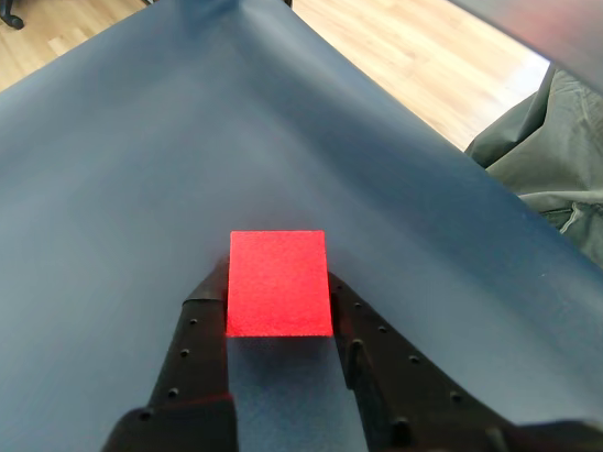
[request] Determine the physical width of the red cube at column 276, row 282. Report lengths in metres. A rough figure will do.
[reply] Maybe 0.04m.
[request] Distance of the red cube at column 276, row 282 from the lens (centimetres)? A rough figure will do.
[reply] It's about 11cm away.
